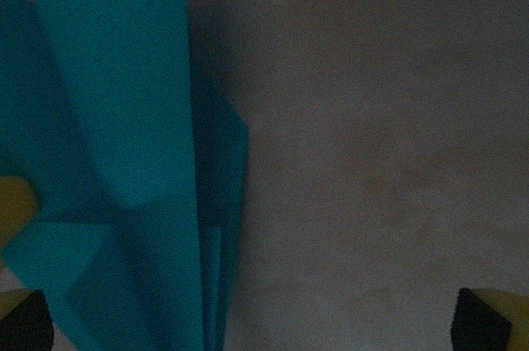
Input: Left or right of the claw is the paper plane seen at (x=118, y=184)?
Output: Left.
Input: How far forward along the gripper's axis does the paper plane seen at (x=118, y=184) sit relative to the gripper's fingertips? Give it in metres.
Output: 0.096 meters.
